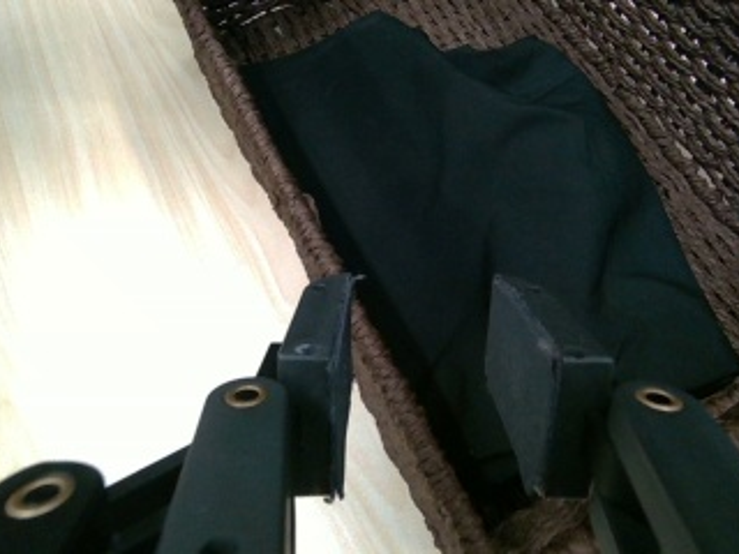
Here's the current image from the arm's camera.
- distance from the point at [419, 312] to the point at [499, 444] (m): 0.073
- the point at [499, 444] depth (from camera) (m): 0.217
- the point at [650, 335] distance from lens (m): 0.235
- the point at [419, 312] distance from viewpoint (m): 0.254
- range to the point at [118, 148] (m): 0.340
